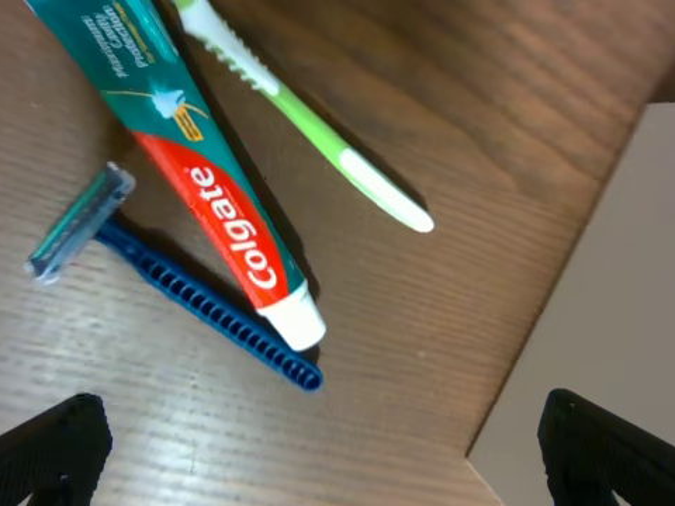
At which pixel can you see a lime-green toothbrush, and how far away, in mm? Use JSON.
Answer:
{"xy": [310, 134], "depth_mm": 162}

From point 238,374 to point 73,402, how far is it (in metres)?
0.100

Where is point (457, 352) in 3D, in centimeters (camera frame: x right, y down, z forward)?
(5.6, 4.6, 21.6)

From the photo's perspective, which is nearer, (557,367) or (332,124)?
(332,124)

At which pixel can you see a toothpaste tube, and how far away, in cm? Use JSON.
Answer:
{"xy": [190, 167], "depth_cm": 14.2}

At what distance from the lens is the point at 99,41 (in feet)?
0.430

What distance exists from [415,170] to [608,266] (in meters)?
0.095

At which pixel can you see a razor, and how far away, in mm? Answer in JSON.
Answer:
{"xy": [183, 294], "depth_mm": 161}

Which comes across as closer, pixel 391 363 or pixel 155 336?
pixel 155 336

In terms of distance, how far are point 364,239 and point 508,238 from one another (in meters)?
0.069

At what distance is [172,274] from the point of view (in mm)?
160

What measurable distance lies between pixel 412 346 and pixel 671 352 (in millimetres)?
94

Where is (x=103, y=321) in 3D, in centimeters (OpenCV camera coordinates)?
(-8.6, 2.5, 16.3)

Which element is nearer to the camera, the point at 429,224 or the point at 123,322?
the point at 123,322

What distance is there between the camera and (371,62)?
0.170 m

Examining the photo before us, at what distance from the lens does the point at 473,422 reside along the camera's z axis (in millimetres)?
230

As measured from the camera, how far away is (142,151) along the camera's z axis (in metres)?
0.152

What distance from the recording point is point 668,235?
183 millimetres

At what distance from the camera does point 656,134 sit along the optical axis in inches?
8.05

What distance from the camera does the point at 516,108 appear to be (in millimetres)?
194
